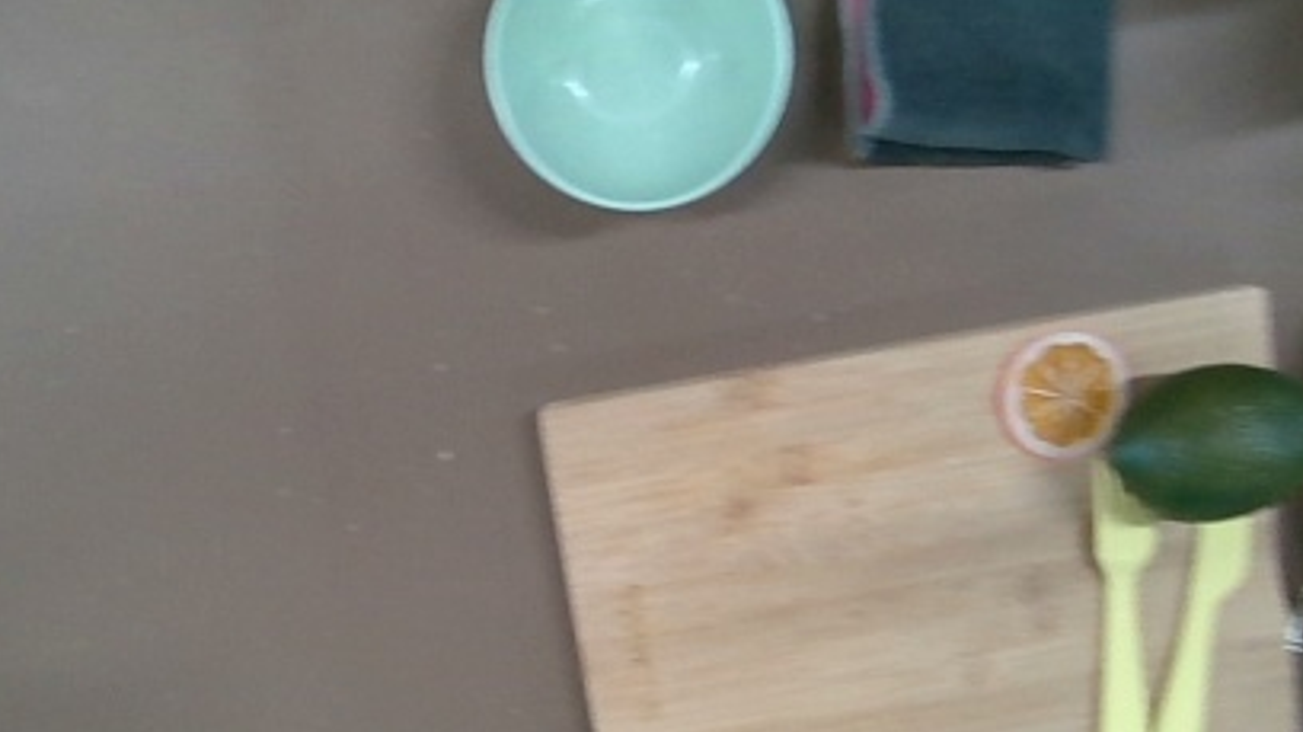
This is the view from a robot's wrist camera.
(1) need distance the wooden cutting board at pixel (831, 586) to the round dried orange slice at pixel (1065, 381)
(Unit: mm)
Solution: 138 millimetres
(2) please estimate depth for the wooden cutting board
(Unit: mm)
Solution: 567 millimetres
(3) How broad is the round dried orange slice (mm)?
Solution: 57 millimetres
